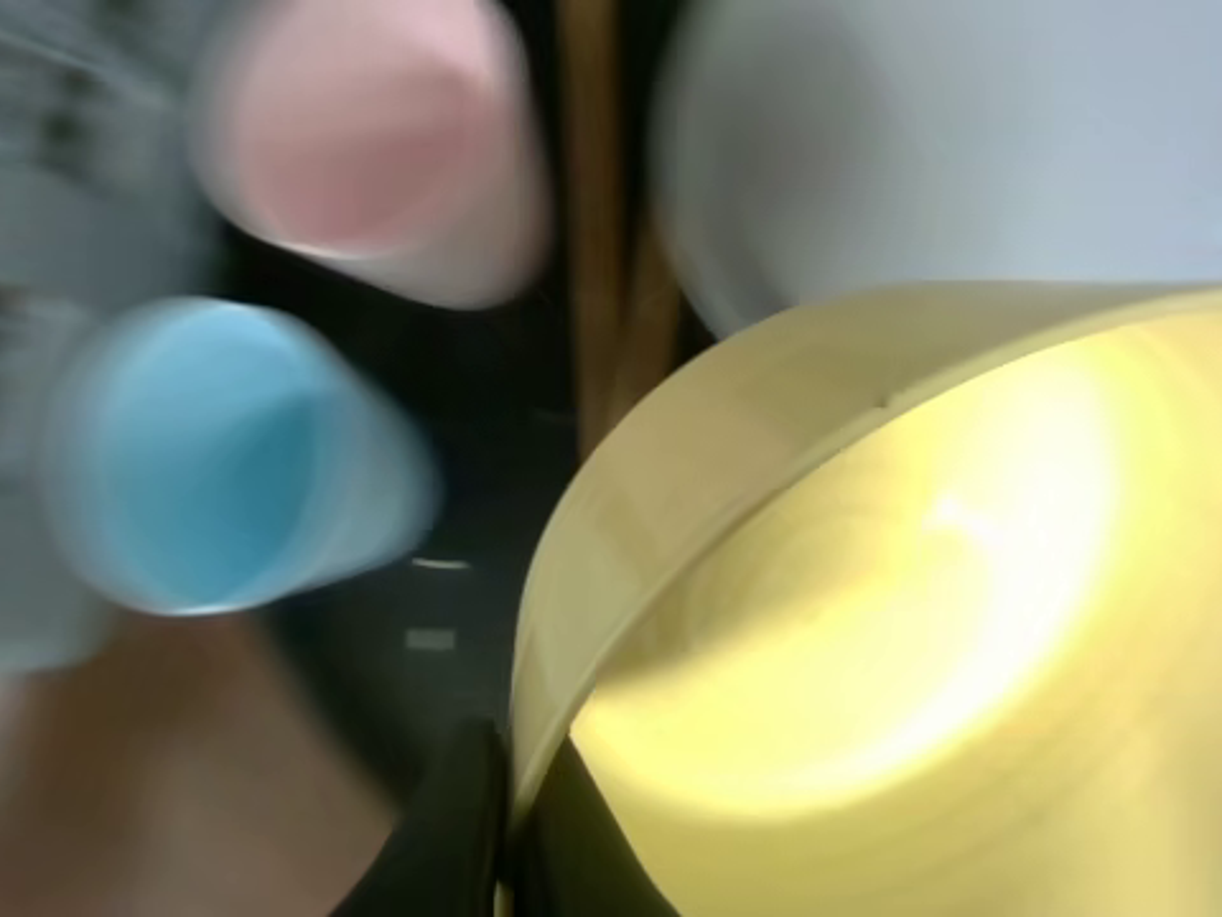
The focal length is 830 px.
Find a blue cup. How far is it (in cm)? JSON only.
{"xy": [240, 475], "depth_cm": 23.4}
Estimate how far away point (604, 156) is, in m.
0.263
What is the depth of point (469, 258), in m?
0.225
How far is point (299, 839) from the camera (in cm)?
27.4
